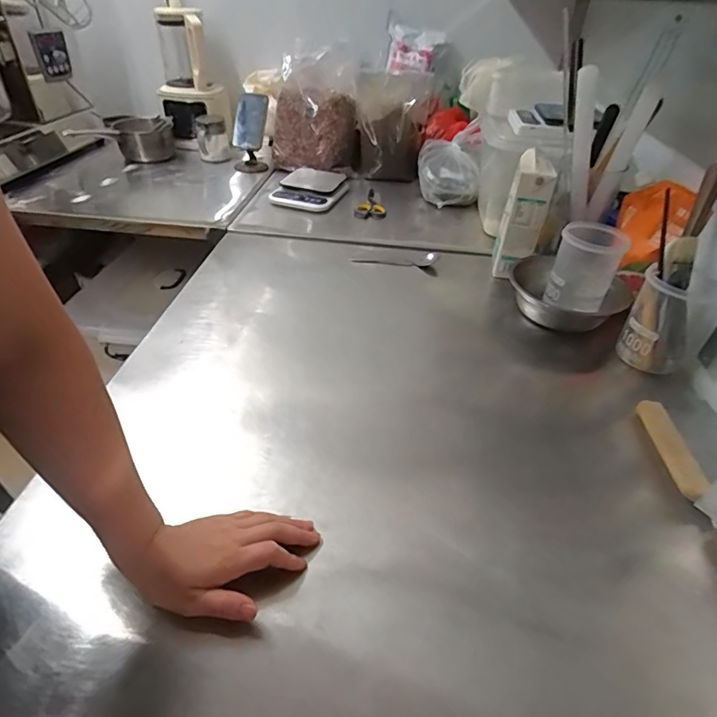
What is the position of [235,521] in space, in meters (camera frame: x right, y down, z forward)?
(-0.116, 0.152, 0.432)

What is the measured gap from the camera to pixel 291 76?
1.222 metres

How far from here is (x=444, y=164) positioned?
1.107m

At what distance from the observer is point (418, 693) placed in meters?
0.358

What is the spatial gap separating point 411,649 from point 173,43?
5.051 ft

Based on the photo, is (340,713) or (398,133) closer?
(340,713)

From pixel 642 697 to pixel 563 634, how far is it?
2.48 inches

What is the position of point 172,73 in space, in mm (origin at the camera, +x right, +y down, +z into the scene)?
(-535, -821, 1327)

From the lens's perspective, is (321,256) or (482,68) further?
(321,256)

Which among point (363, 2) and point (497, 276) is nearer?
point (497, 276)

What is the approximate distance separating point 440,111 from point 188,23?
71.4 cm

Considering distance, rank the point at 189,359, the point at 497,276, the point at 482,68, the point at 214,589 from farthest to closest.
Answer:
the point at 482,68 > the point at 497,276 > the point at 189,359 > the point at 214,589

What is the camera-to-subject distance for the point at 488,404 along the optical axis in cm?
107.3

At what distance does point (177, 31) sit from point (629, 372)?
4.600 feet

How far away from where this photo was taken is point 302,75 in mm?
1210

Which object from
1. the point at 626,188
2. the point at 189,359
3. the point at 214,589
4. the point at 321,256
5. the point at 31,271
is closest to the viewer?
the point at 31,271

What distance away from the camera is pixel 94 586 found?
0.592m

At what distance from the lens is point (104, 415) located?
1.255 feet

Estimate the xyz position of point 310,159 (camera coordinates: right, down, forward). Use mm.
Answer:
(-128, -528, 1221)

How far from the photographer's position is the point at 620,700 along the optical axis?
1.161 ft

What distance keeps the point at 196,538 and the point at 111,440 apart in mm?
114

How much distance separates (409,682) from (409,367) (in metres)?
0.940

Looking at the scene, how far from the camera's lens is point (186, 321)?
2.407 feet
